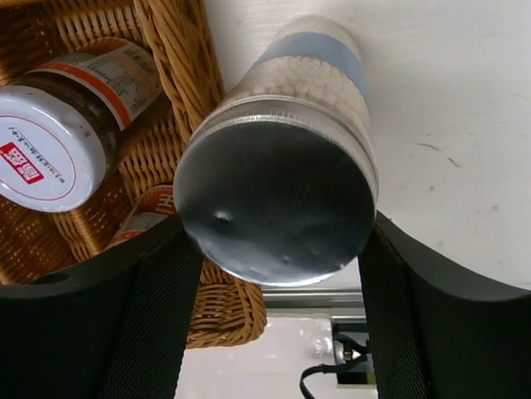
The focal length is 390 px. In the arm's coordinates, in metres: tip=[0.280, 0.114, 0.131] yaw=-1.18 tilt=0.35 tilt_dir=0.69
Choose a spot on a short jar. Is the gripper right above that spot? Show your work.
Short jar: pixel (52, 148)
Where the gripper would land: (281, 207)
Gap right in the picture ≈ -0.104 m
Gap up in the picture ≈ 0.008 m
Picture right, in the arm's axes = (cos(yaw), sin(yaw)) = (cos(-1.18), sin(-1.18)) = (0.381, -0.925)
Picture up, in the arm's axes = (-sin(yaw), cos(yaw)) = (0.925, 0.381)
Move = gap right × picture right + gap up × picture up = -0.104 × (0.381, -0.925) + 0.008 × (0.925, 0.381) = (-0.032, 0.099) m
Goal = tip + move = (0.280, 0.114) + (-0.032, 0.099) = (0.248, 0.213) m
Length of the move = √((-0.032)² + 0.099²) = 0.104 m
Lined up (within 0.02 m)? 0.104 ≥ 0.02, so no
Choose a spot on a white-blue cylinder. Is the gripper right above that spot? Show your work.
White-blue cylinder: pixel (298, 109)
Where the gripper would land: (281, 207)
Gap right in the picture ≈ 0.009 m
Gap up in the picture ≈ 0.051 m
Picture right, in the arm's axes = (cos(yaw), sin(yaw)) = (cos(-1.18), sin(-1.18)) = (0.381, -0.925)
Picture up, in the arm's axes = (-sin(yaw), cos(yaw)) = (0.925, 0.381)
Move = gap right × picture right + gap up × picture up = 0.009 × (0.381, -0.925) + 0.051 × (0.925, 0.381) = (0.051, 0.011) m
Goal = tip + move = (0.280, 0.114) + (0.051, 0.011) = (0.331, 0.125) m
Length of the move = √(0.051² + 0.011²) = 0.052 m
Lined up (within 0.02 m)? 0.052 ≥ 0.02, so no
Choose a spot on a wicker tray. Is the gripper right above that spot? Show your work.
Wicker tray: pixel (163, 6)
Where the gripper would land: (281, 207)
Gap right in the picture ≈ -0.060 m
Gap up in the picture ≈ 0.060 m
Picture right, in the arm's axes = (cos(yaw), sin(yaw)) = (cos(-1.18), sin(-1.18)) = (0.381, -0.925)
Picture up, in the arm's axes = (-sin(yaw), cos(yaw)) = (0.925, 0.381)
Move = gap right × picture right + gap up × picture up = -0.060 × (0.381, -0.925) + 0.060 × (0.925, 0.381) = (0.033, 0.078) m
Goal = tip + move = (0.280, 0.114) + (0.033, 0.078) = (0.313, 0.192) m
Length of the move = √(0.033² + 0.078²) = 0.085 m
Lined up (within 0.02 m)? 0.085 ≥ 0.02, so no
